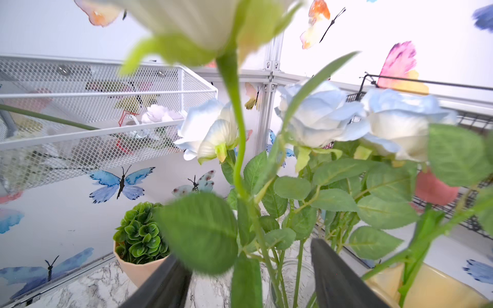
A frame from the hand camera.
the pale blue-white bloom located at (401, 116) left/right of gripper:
right
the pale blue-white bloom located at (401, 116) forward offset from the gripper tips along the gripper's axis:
7 centimeters
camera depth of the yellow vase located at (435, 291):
21 centimeters
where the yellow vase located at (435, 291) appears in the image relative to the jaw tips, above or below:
below
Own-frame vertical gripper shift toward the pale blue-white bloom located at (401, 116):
up
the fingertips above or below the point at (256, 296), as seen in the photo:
above
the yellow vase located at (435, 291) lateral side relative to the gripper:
right
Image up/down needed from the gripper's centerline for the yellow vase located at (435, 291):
down
